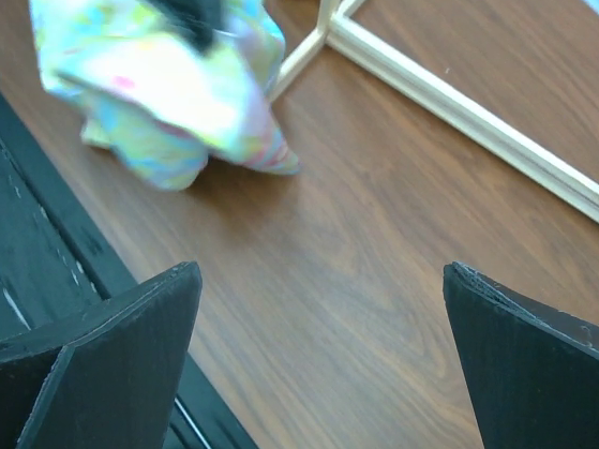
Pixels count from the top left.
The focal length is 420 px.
quick q: the surface at 371,334 farther from cam than the skirt at pixel 165,74?
A: No
B: Yes
B
quick q: the surface at 347,92 farther from cam than the surface at 507,409?
A: No
B: Yes
B
quick q: the surface at 568,308 farther from cam than the surface at 524,365?
A: Yes
B: No
A
quick q: the surface at 342,68 farther from cam than the surface at 382,334?
A: No
B: Yes
B
Please compute the straight-line distance between the surface at 507,409 and the skirt at pixel 165,74.
A: 0.197 m
B: 0.084 m
C: 0.128 m
A
